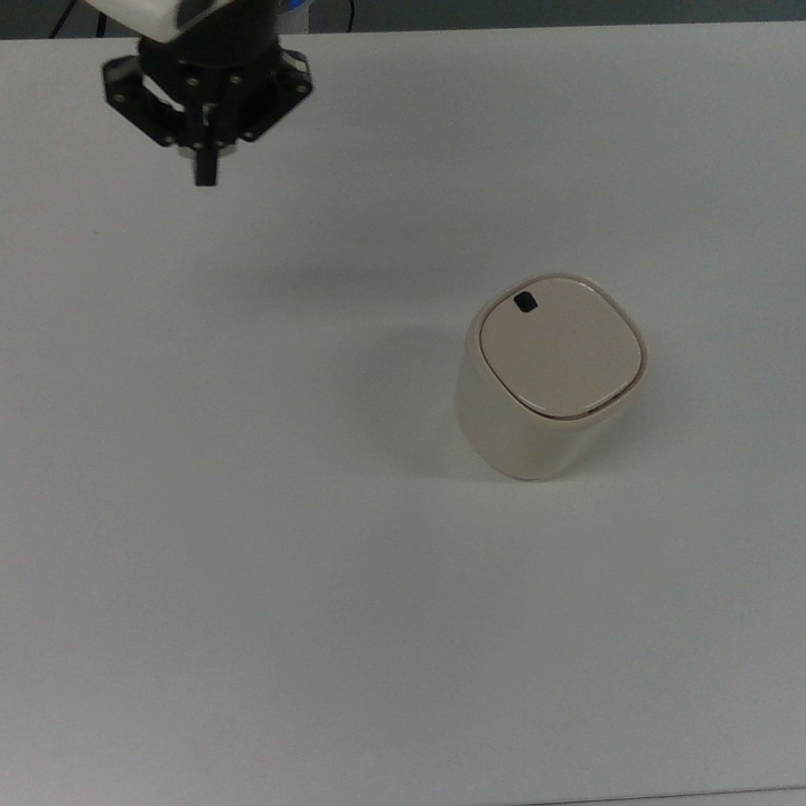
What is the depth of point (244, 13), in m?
0.526
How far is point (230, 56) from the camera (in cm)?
54.7
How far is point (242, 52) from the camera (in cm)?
54.9
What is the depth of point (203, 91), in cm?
60.1
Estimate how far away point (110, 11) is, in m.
0.473
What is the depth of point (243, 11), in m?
0.524
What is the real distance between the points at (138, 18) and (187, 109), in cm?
13.9
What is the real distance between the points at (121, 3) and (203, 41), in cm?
7.8
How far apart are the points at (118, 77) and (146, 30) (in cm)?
12.6
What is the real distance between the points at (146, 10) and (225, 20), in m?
0.074
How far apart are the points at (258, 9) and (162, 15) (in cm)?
8.3
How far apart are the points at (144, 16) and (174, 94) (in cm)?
13.7
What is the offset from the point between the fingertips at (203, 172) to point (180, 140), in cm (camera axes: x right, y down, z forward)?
-0.9, -1.1, -4.2
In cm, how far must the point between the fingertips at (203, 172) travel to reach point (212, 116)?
4.6
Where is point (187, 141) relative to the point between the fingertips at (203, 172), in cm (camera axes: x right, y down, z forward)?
-0.4, -0.9, -4.7
